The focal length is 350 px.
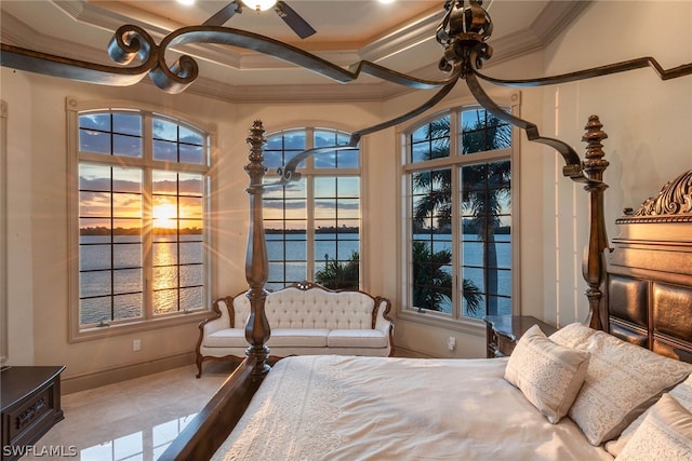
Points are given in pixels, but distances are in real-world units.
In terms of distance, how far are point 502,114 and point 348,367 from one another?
155 centimetres

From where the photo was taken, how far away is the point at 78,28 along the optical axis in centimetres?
323

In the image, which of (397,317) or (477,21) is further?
(397,317)

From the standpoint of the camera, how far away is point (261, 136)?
2076 millimetres

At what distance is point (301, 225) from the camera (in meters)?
4.72

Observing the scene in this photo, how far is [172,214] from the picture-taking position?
426 cm

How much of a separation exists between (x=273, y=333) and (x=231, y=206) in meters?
1.70

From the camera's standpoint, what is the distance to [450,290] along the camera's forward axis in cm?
404

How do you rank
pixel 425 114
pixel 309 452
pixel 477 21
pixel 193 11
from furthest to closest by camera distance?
pixel 425 114 → pixel 193 11 → pixel 477 21 → pixel 309 452

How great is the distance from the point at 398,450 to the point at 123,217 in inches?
155

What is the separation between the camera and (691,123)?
1839 mm

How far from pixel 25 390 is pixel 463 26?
11.8 feet

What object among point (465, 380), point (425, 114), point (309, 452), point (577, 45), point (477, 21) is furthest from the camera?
point (425, 114)

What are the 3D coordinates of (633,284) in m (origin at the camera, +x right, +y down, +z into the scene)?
(1.46, 0.27, 1.80)

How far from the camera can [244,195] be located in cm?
457

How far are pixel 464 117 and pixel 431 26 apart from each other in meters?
1.06

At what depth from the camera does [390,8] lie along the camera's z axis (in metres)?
3.29

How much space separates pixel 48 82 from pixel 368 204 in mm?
3510

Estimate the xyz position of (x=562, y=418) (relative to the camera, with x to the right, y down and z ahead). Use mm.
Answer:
(870, 755, 1424)

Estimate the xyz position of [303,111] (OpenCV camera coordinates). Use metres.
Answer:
(-0.55, -1.54, 4.58)

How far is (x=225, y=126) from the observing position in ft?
14.9

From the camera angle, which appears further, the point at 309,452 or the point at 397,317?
the point at 397,317

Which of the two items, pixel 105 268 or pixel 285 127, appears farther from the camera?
pixel 285 127
